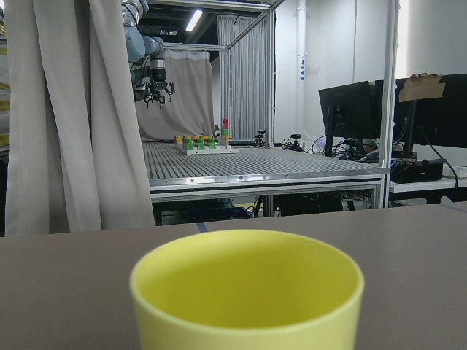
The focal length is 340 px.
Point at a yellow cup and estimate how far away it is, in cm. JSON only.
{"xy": [236, 289], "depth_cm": 15.6}
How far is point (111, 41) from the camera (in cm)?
87.8
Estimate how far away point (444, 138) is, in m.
1.533
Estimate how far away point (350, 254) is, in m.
0.351
